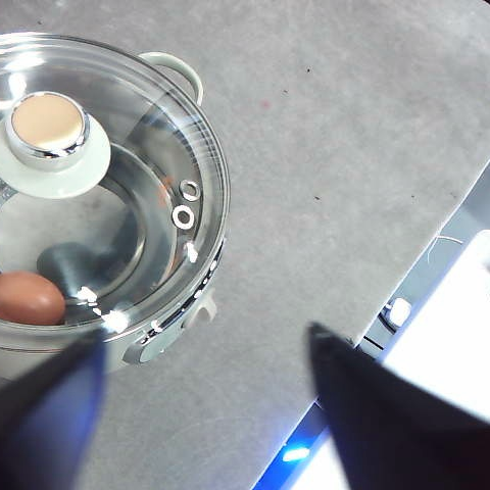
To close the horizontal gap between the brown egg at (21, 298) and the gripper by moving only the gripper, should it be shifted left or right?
left
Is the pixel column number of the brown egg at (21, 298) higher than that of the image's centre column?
no
